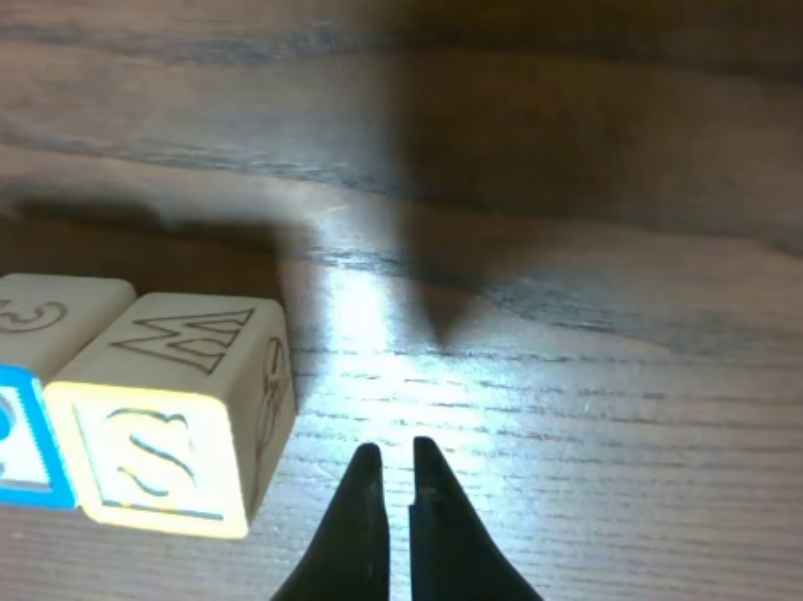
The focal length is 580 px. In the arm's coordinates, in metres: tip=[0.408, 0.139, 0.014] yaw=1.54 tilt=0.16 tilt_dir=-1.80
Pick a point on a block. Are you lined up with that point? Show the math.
Block: at (171, 399)
Where the gripper would land: (398, 407)
Error right in the picture ≈ -0.031 m
Error up in the picture ≈ 0.019 m
Picture right, in the arm's axes = (cos(yaw), sin(yaw)) = (cos(1.54), sin(1.54)) = (0.031, 1.000)
Picture up, in the arm's axes = (-sin(yaw), cos(yaw)) = (-1.000, 0.031)
Move = error right × picture right + error up × picture up = -0.031 × (0.031, 1.000) + 0.019 × (-1.000, 0.031) = (-0.020, -0.030) m
Goal = tip + move = (0.408, 0.139) + (-0.020, -0.030) = (0.388, 0.109) m
Distance to move = √((-0.020)² + (-0.030)²) = 0.036 m
Lined up (within 0.02 m)? 0.036 ≥ 0.02, so no
